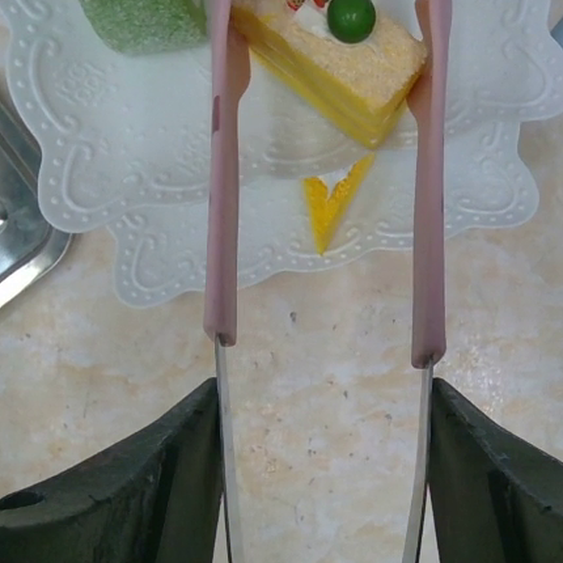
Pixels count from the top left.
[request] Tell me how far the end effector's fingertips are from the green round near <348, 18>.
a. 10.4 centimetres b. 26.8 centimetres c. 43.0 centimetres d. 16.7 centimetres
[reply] a.
